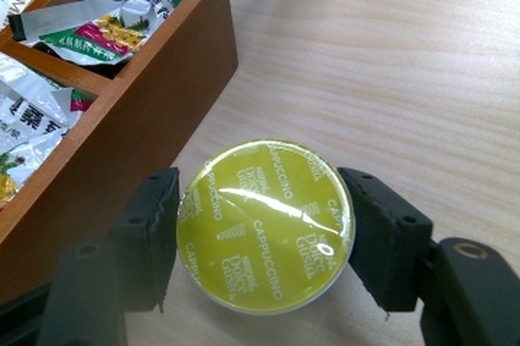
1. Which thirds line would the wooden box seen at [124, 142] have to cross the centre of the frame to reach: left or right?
Right.
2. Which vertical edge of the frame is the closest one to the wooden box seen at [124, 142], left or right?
Left.
